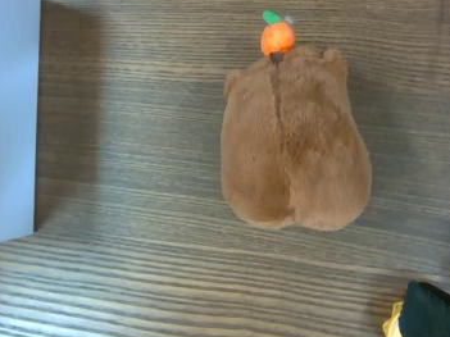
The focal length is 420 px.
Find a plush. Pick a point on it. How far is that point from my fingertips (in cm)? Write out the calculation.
Where the fingertips would meet: at (197, 299), depth: about 9.5 cm
Plush: at (292, 146), depth: about 20.6 cm
Forward = object depth - fingertip depth = 20.6 - 9.5 = 11.1 cm
Right of the fingertips: about 4.7 cm
Down from the fingertips: about -3.5 cm
Distance = sqrt(forward^2 + right^2 + down^2) = sqrt(11.1^2 + 4.7^2 + (-3.5)^2) = 12.6 cm
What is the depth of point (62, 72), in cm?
33.0
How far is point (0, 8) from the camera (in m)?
0.287
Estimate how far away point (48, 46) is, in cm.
33.4
